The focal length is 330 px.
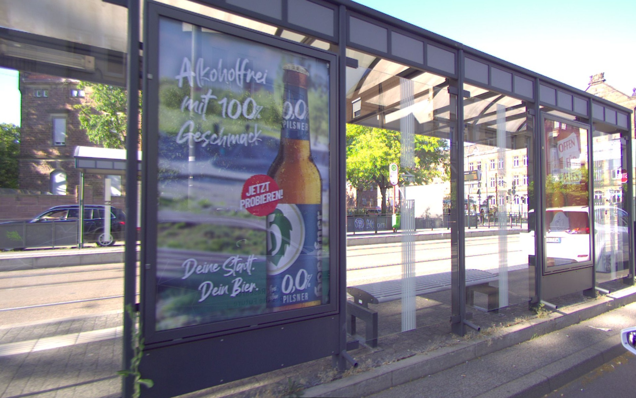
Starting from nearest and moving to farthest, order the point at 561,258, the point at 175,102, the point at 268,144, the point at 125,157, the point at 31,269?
the point at 125,157 → the point at 175,102 → the point at 268,144 → the point at 561,258 → the point at 31,269

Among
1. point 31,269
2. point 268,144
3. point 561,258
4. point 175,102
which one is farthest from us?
point 31,269

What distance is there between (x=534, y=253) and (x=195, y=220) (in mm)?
3733

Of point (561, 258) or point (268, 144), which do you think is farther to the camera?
point (561, 258)

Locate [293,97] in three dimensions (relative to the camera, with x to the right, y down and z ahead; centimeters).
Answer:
(-19, -71, 230)

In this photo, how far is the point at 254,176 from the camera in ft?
7.19

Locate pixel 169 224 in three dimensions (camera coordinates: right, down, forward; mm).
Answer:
(-874, 128, 1883)

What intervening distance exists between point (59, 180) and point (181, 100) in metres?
35.7

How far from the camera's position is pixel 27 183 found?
95.8 feet

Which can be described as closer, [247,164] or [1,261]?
[247,164]

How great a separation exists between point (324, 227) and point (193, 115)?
1123 mm

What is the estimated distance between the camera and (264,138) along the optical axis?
2.20 meters

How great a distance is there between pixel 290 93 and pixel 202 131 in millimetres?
660

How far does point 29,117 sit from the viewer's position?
2928 centimetres

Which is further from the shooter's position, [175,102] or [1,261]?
[1,261]

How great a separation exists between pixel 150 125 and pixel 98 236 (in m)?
13.7

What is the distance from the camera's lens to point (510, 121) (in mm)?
6520

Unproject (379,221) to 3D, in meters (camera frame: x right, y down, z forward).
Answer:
(3.14, 1.01, 17.41)

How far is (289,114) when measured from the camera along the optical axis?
227 centimetres

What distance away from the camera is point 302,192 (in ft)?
7.68

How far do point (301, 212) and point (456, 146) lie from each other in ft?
5.77

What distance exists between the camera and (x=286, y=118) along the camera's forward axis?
2.27 m

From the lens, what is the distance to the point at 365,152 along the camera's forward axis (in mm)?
29275
